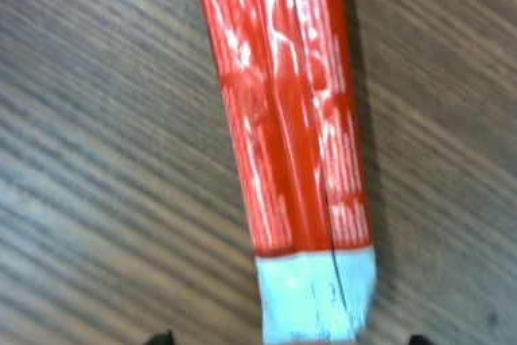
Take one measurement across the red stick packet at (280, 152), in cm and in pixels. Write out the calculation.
Physical size ≈ 2.5 cm
Opposite edges: (238, 161), (358, 138)
Size in pixels = √((358 - 238)² + (161 - 138)²) = 122 px
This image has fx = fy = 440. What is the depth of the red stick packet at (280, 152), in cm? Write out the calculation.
Distance from the camera = focal length · physical size / size in pixels = 440 · 2.5 / 122 = 9.0 cm
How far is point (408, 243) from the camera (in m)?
0.108
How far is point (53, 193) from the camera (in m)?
0.111
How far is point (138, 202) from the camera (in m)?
0.110
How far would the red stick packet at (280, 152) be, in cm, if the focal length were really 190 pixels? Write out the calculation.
Distance from the camera = focal length · physical size / size in pixels = 190 · 2.5 / 122 = 3.9 cm
